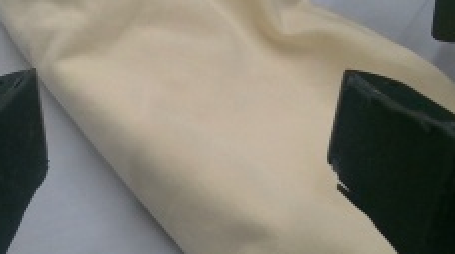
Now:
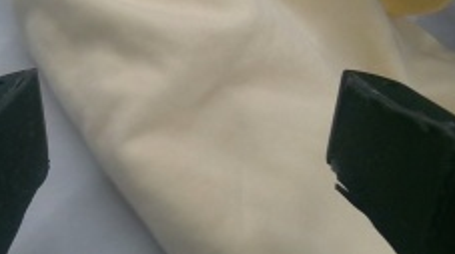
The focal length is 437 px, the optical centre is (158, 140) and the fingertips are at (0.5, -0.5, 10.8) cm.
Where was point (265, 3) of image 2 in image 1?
out of view
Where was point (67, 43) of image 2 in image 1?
out of view
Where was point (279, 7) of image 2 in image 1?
out of view
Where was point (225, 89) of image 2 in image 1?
[133, 27]
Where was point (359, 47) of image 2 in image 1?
[243, 2]
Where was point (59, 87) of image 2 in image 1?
[14, 30]
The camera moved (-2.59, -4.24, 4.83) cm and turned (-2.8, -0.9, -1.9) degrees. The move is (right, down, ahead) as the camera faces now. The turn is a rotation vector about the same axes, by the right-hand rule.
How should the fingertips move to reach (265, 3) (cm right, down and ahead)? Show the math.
Same point in image 1: out of view, so can't triangulate
Estimated depth ~ 14.5 cm
Right of the camera = (x - centre x) * depth / focal length = (265 - 158) * 14.5 / 437 = 3.6 cm
Down from the camera = (y - centre y) * depth / focal length = (3 - 140) * 14.5 / 437 = -4.5 cm
From the fingertips = (right, down, depth) - fingertips = (3.6, -4.5, 14.5) - (0.5, -0.5, 10.8) = (3.1, -4.0, 3.7) cm
Between the fingers? no
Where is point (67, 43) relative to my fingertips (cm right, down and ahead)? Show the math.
Same point in image 1: out of view, so can't triangulate
Estimated depth ~ 13.6 cm
Right of the camera = (x - centre x) * depth / focal length = (67 - 158) * 13.6 / 437 = -2.8 cm
Down from the camera = (y - centre y) * depth / focal length = (43 - 140) * 13.6 / 437 = -3.0 cm
From the fingertips = (right, down, depth) - fingertips = (-2.8, -3.0, 13.6) - (0.5, -0.5, 10.8) = (-3.3, -2.5, 2.8) cm
Between the fingers? no
